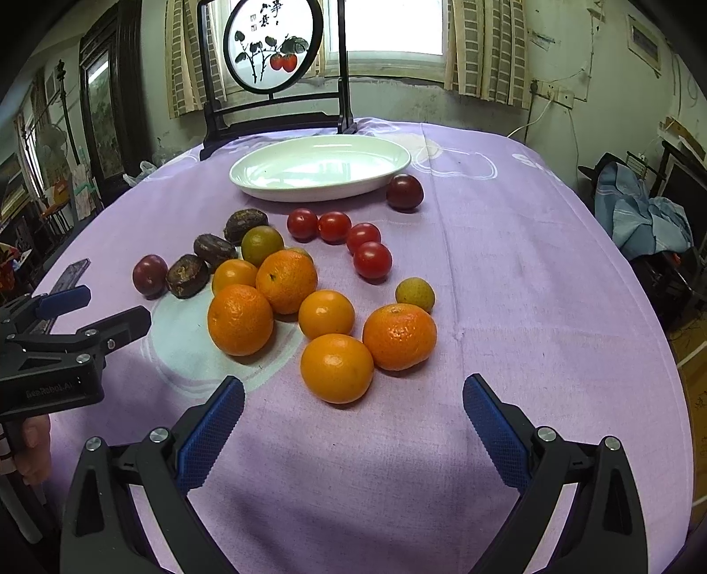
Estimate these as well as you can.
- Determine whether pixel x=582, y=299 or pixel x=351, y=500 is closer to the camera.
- Pixel x=351, y=500, by the look of it.
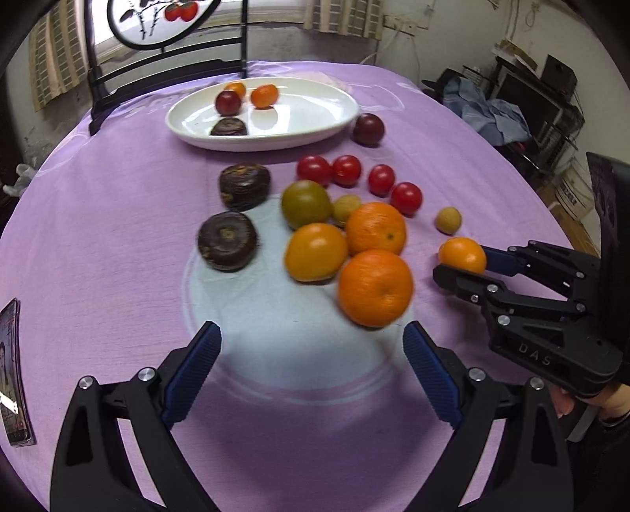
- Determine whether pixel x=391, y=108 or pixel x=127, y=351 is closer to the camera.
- Pixel x=127, y=351, by the look of it.
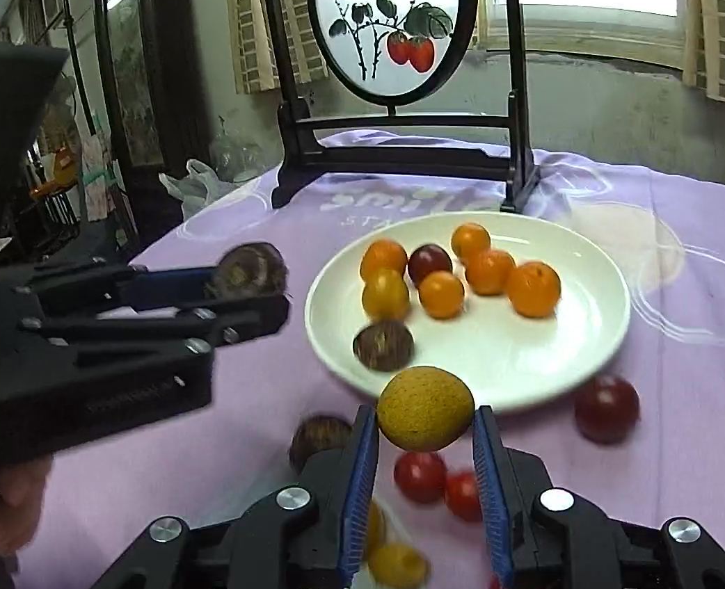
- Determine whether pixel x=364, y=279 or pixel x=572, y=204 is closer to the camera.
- Pixel x=364, y=279, by the look of it.
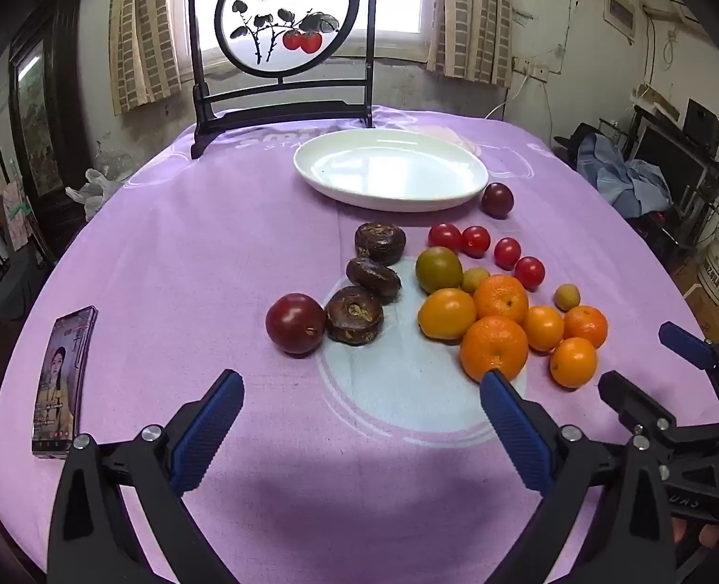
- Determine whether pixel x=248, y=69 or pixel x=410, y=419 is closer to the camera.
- Pixel x=410, y=419, by the look of it.
